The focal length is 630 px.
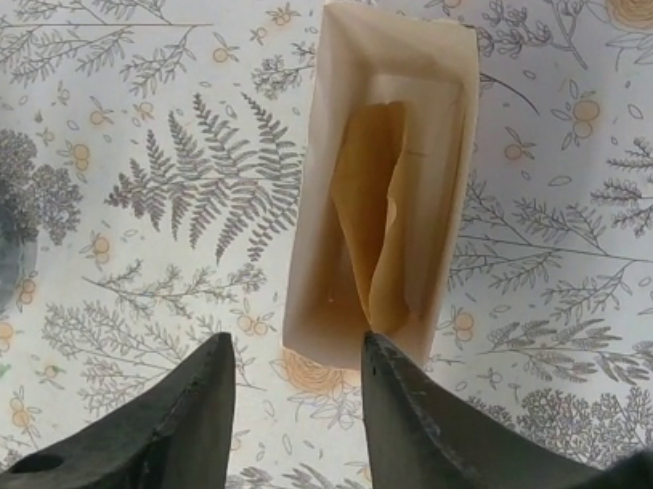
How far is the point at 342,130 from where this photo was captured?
0.295m

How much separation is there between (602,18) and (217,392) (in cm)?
31.0

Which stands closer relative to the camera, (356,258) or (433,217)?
(356,258)

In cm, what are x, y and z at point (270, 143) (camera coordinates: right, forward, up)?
(-3.3, 37.2, 5.9)

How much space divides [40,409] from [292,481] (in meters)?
0.177

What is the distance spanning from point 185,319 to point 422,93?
19.5cm

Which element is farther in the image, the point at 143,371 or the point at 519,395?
the point at 143,371

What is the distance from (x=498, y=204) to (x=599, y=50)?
3.73 inches

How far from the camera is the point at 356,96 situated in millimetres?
340

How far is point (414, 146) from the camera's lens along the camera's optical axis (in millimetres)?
353

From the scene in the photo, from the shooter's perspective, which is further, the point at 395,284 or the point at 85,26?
the point at 85,26

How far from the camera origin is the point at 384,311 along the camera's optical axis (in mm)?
256

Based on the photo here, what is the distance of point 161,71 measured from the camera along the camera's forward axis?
0.380 metres

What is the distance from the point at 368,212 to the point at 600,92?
0.506ft

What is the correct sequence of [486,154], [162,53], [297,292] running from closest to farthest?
1. [297,292]
2. [486,154]
3. [162,53]

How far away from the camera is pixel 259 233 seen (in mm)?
376

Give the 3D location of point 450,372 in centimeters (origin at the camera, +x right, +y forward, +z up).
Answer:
(7.1, 36.1, -7.4)

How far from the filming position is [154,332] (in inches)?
15.43

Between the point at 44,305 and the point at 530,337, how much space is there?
304mm

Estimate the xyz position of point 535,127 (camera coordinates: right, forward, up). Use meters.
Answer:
(0.112, 0.346, 0.063)

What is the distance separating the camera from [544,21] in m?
0.342

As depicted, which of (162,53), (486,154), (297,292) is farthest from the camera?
(162,53)

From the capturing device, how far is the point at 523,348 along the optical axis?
1.161 feet
